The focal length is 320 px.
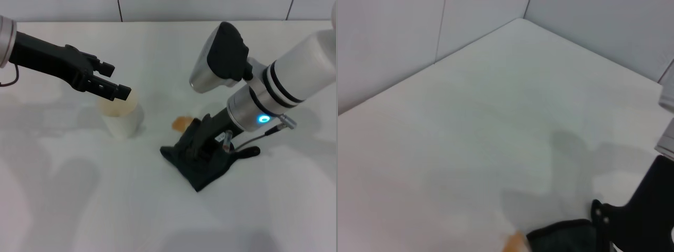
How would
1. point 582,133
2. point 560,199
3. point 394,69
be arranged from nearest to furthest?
1. point 560,199
2. point 394,69
3. point 582,133

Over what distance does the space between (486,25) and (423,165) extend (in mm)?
409

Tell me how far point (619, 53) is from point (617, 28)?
0.209 ft

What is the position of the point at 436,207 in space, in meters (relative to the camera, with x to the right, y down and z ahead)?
(-0.077, 0.094, 0.378)

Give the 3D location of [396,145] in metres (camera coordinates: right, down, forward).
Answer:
(-0.142, 0.024, 0.429)

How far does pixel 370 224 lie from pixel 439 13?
0.35 m

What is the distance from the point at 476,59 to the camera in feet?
2.13

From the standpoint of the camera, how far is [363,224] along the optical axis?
13.38 inches

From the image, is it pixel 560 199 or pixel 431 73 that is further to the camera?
pixel 431 73

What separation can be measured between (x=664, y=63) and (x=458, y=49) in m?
0.50

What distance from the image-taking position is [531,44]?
2.552 feet

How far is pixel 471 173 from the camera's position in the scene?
0.43 meters

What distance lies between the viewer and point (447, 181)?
0.41m

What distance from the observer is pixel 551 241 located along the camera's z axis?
385 mm

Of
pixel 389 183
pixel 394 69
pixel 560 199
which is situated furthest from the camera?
pixel 394 69

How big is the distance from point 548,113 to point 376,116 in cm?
29.1

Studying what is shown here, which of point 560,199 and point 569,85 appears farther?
point 569,85

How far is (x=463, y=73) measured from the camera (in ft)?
1.97

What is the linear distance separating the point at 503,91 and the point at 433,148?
0.20m

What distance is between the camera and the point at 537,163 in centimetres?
47.9

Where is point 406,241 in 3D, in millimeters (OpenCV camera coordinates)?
(-101, 120, 339)

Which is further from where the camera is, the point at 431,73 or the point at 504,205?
the point at 431,73

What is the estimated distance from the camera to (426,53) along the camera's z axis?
1.838 feet
